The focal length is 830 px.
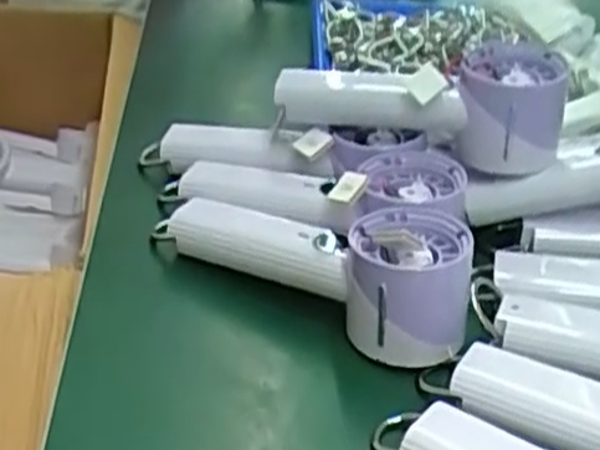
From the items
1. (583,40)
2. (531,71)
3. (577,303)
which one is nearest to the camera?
(577,303)

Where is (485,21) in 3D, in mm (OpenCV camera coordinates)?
(160, -176, 723)

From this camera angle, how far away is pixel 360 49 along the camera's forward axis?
687mm

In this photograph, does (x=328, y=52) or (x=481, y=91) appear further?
(x=328, y=52)

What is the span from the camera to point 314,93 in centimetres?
50.2

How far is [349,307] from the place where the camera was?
0.439 metres

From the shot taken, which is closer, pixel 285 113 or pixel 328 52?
pixel 285 113

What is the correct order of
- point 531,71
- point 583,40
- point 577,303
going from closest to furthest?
point 577,303 → point 531,71 → point 583,40

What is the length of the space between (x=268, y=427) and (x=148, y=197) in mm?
208

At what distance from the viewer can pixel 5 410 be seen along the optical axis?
0.461 metres

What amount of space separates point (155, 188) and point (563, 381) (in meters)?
0.290

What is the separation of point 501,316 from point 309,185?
141 mm

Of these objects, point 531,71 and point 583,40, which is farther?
point 583,40

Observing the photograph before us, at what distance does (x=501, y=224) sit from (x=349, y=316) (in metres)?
0.136

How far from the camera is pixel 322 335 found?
450 millimetres

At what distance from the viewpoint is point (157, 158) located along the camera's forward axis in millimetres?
556

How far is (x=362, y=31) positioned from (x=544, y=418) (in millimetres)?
433

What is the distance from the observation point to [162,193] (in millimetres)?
539

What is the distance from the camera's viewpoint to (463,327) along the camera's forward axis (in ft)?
1.449

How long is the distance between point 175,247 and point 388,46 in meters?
0.301

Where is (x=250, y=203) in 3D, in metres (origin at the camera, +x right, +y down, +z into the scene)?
(-0.030, -0.013, 0.501)

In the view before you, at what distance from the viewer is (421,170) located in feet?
1.631

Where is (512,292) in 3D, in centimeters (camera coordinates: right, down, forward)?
(11.5, 3.7, 45.3)
